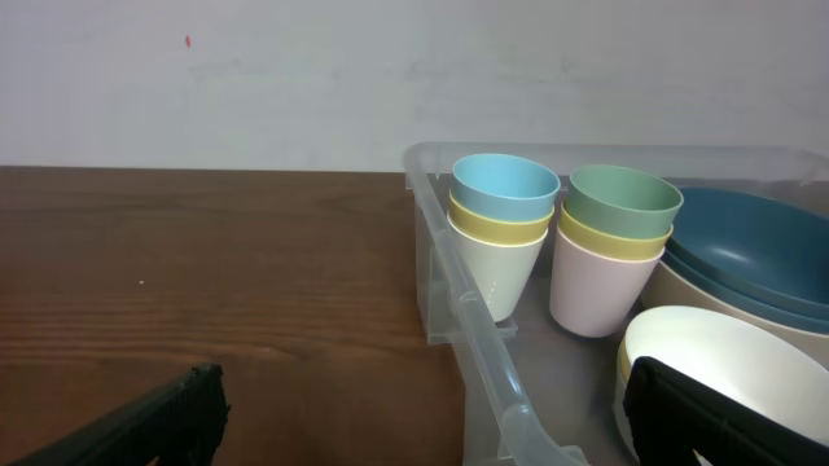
Question: Would the gripper have to move left or right to meet the yellow cup at column 612, row 246? Use a full sentence.
Answer: To line up with the yellow cup at column 612, row 246, the gripper must shift right.

Question: Is the blue bowl at column 753, row 241 rightward of where the gripper currently is?
Answer: Yes

Question: How far is the light blue cup at column 513, row 199 displaced sideways from the gripper fingers? Report lengths in centimetres. Roughly is fine. Use a full sentence.
Answer: The side-to-side move that centers the gripper on the light blue cup at column 513, row 199 is 6 centimetres to the right.

Question: Along the viewing direction, how far away is the yellow cup at column 612, row 246? Report lengths in centimetres. Roughly is fine. Use a full sentence.
Answer: The yellow cup at column 612, row 246 appears at a camera distance of 28 centimetres.

Question: How far to go forward till I'm level with the blue bowl at column 753, row 241? Report lengths in centimetres. Roughly is fine. Use a full sentence.
Answer: To be level with the blue bowl at column 753, row 241, the gripper must still advance 27 centimetres.

Question: Along the line the hand is pointing, how far ahead of the fingertips does the light blue cup at column 513, row 199 lie? Report lengths in centimetres. Roughly is fine. Use a full sentence.
Answer: Along the tool axis, the light blue cup at column 513, row 199 sits beyond the tool tip by 18 centimetres.

